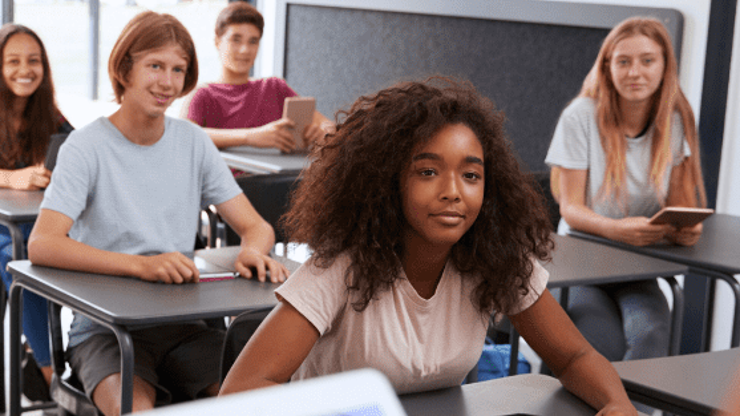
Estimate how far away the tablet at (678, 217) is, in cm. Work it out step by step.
Edges: (653, 215), (708, 217)
True size: about 14.5 cm
Size in pixels = sqrt((708 - 653)^2 + (217 - 215)^2) = 55 px
Focal length: about 1310 px
Depth = focal length * true size / size in pixels = 1310 * 14.5 / 55 = 345.4 cm
